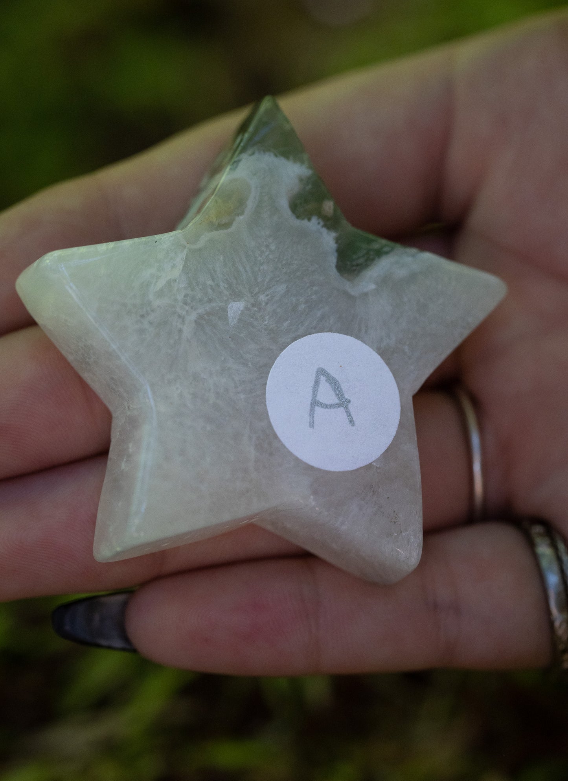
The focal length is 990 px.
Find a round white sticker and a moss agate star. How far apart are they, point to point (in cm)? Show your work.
Round white sticker: at (333, 402), depth ≈ 9.6 cm
Moss agate star: at (259, 364), depth ≈ 9.5 cm
Offset in the image plane ≈ 0.8 cm
Depth offset = 9.6 − 9.5 = 0.1 cm
Total distance = √(offset in the image plane² + depth offset²) = √(0.8² + 0.1²) = 0.8 cm
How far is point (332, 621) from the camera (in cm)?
10.2
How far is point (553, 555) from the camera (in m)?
0.107
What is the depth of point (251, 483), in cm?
9.3
